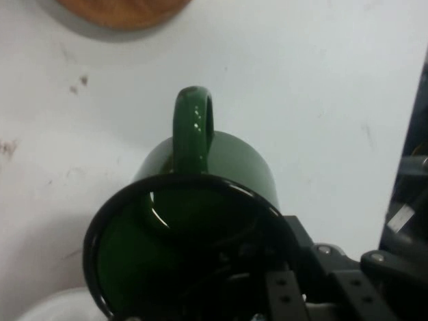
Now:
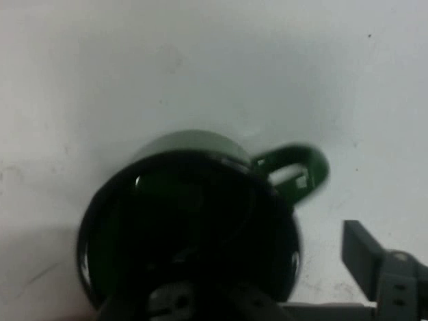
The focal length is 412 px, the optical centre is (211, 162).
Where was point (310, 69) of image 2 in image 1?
[286, 130]
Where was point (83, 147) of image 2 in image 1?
[130, 161]
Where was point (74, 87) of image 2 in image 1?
[133, 120]
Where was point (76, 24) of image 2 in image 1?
[143, 82]
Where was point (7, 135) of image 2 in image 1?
[80, 145]
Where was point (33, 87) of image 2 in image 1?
[106, 116]
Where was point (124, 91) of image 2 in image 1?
[165, 127]
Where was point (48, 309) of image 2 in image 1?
[76, 281]
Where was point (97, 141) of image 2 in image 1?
[140, 158]
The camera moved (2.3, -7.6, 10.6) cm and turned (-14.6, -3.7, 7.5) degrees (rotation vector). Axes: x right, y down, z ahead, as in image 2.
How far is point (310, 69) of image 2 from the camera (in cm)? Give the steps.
Same point in image 1: (286, 130)
Lens distortion: small
Corrected for the turn = (286, 130) rotated by (14.6, 3.7, -7.5) degrees = (307, 6)
Parallax in y = 6 − 69 = -63 px
Pixels from centre = 6 − 162 = -156 px
Depth = (focal length × move down − pixels from centre × move ahead) / parallax = (412 × (-7.6) − (-156) × 10.6) / (-63) = (-3131.2 − (-1653.6)) / (-63) = -1477.6 / (-63) = 23.5 cm
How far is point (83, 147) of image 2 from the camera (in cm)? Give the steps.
Same point in image 1: (130, 161)
Lens distortion: small
Corrected for the turn = (130, 161) rotated by (14.6, 3.7, -7.5) degrees = (149, 64)
Parallax in y = 64 − 147 = -83 px
Pixels from centre = 64 − 162 = -98 px
Depth = (focal length × move down − pixels from centre × move ahead) / parallax = (412 × (-7.6) − (-98) × 10.6) / (-83) = (-3131.2 − (-1038.8)) / (-83) = -2092.4 / (-83) = 25.2 cm
